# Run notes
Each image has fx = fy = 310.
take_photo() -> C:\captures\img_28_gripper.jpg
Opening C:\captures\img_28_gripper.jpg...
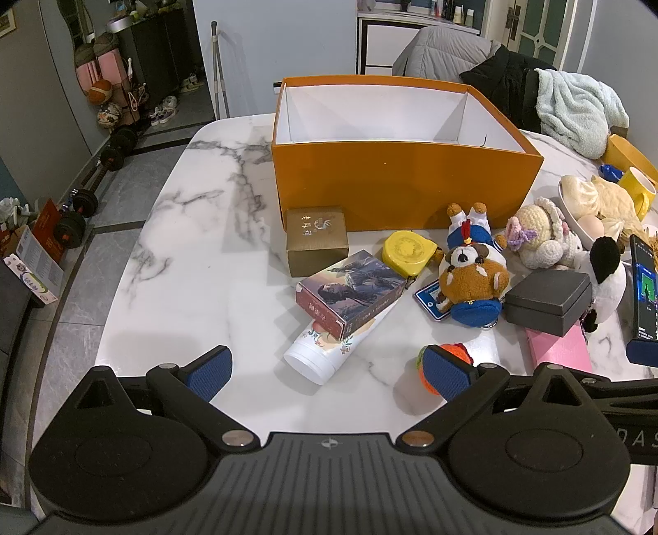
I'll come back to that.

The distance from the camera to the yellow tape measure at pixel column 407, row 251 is 309 millimetres.
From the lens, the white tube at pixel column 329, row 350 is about 242 millimetres away.
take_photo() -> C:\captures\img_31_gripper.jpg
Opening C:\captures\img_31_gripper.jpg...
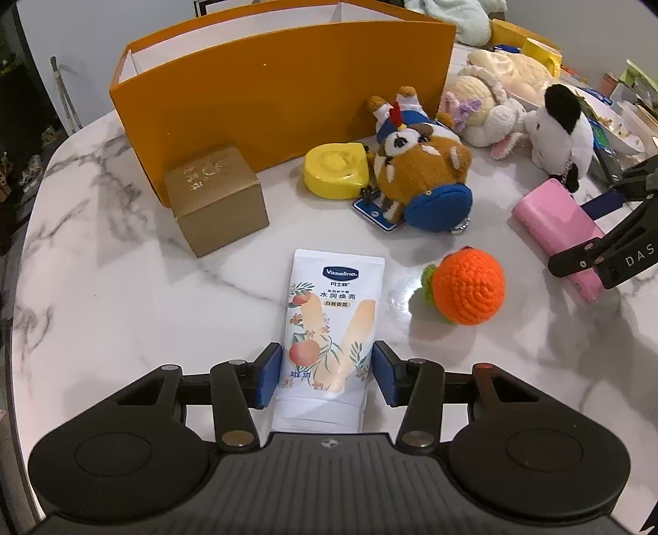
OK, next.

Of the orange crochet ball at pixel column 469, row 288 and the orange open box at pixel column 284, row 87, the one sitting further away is the orange open box.
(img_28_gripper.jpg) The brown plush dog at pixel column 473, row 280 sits 248 millimetres from the camera.
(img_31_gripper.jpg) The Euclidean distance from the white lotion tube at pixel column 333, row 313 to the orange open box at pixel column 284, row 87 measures 165 millimetres.
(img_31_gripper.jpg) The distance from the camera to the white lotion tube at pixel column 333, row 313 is 150 millimetres.
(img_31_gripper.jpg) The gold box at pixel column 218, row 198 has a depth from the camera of 175 millimetres.
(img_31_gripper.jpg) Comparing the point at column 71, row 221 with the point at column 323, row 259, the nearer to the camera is the point at column 323, row 259.
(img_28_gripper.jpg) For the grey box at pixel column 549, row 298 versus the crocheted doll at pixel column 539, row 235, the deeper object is the crocheted doll.
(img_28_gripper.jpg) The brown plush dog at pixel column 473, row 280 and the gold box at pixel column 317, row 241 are 147 millimetres apart.
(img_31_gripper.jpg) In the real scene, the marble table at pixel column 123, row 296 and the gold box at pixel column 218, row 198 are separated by 104 millimetres, point to point.
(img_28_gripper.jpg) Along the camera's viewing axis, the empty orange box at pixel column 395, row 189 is 301 millimetres out.
